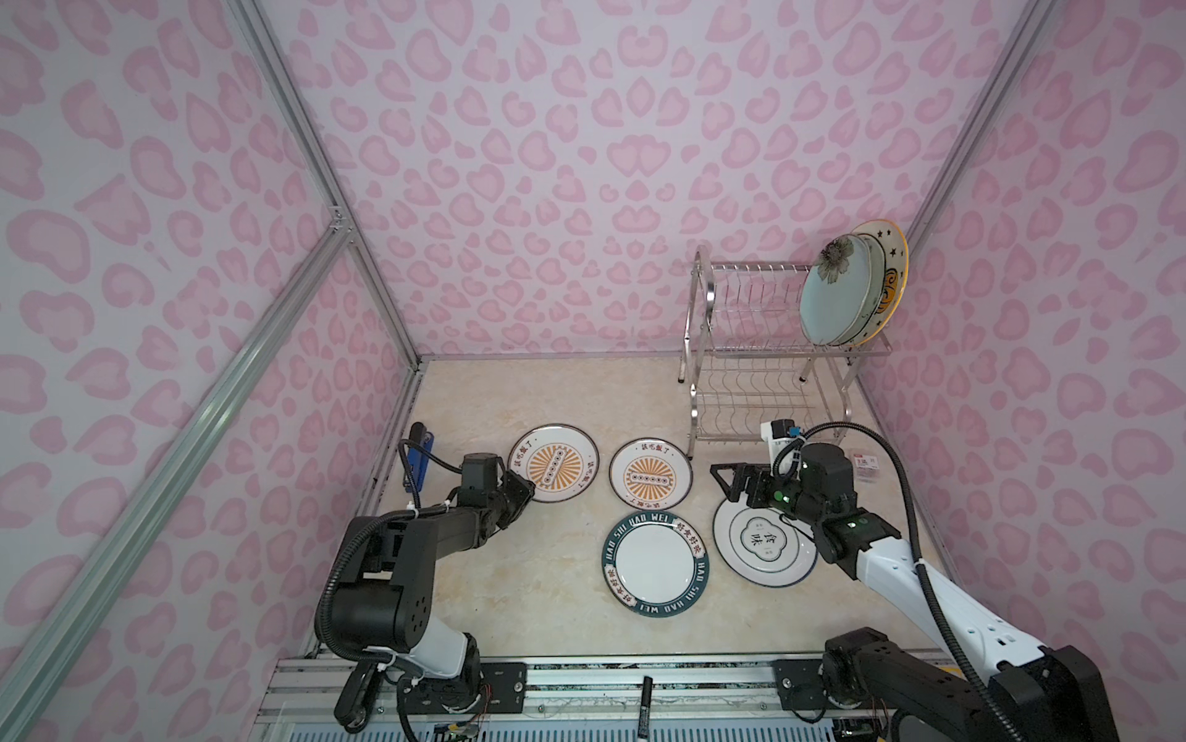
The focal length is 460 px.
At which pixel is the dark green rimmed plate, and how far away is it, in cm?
(653, 565), 86.8 cm
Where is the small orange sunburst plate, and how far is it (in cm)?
(653, 473), 99.8 cm
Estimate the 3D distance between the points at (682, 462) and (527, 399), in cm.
41.0
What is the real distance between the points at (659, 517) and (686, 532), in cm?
6.0
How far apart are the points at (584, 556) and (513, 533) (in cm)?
15.5
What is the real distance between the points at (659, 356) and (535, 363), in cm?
33.0
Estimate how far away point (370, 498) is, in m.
1.023
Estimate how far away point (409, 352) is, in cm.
122.7
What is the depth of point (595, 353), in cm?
124.8
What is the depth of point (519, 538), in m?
0.930
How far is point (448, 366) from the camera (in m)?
1.223
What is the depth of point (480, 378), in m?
1.200
